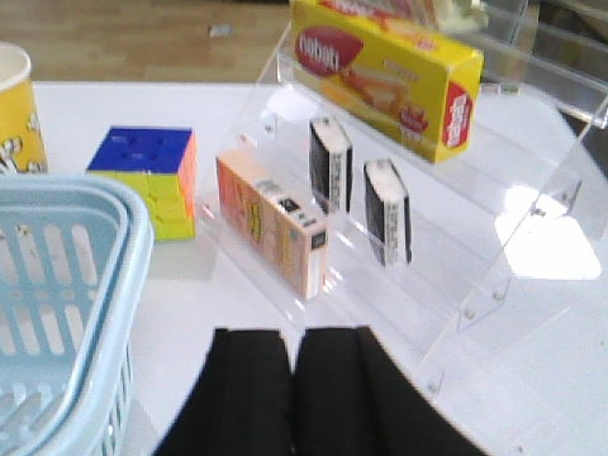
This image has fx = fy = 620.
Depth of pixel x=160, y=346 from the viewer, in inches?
21.2 in.
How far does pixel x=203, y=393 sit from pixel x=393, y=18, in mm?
470 mm.
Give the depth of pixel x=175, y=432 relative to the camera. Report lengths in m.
0.084 m.
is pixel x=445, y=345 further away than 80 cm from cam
No.
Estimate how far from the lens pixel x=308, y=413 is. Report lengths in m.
0.090 m.
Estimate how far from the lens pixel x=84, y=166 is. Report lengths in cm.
74.4 cm.
